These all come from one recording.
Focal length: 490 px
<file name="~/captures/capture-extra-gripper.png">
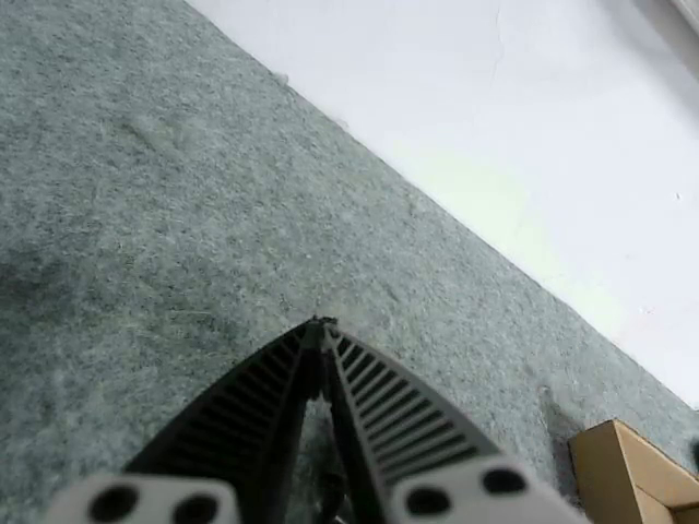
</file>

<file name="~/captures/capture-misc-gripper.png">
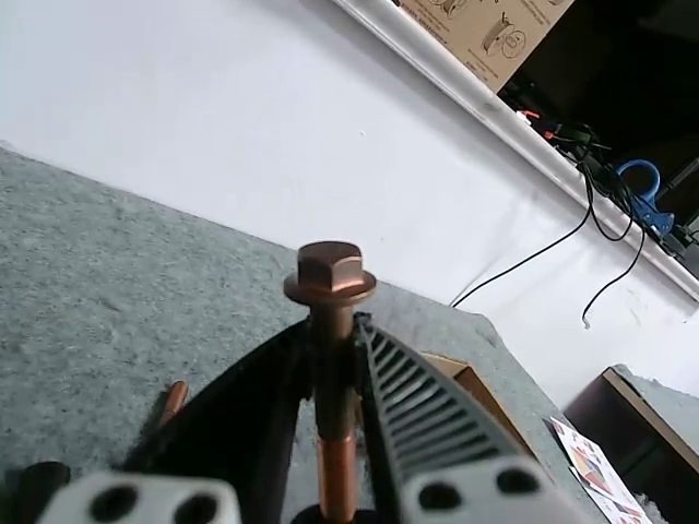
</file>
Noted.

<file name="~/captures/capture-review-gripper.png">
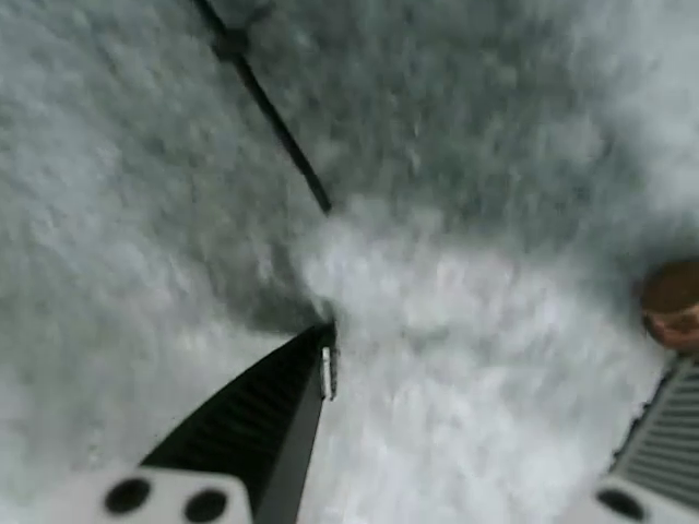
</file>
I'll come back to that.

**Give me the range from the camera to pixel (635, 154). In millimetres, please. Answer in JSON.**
{"estimate_mm": 106}

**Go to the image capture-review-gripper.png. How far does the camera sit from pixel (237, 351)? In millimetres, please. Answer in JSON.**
{"estimate_mm": 133}

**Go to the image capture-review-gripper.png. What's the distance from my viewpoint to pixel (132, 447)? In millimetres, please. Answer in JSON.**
{"estimate_mm": 148}

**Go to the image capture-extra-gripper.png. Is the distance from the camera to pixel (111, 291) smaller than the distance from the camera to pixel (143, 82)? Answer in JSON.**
{"estimate": true}

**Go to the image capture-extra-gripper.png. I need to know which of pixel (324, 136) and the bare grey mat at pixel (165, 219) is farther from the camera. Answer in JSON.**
{"estimate": "pixel (324, 136)"}

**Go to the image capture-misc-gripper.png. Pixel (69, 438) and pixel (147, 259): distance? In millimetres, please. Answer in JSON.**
{"estimate_mm": 165}

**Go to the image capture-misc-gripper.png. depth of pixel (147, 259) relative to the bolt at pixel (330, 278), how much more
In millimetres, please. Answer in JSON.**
{"estimate_mm": 250}

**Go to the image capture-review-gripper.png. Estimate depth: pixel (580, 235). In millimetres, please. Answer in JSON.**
{"estimate_mm": 114}

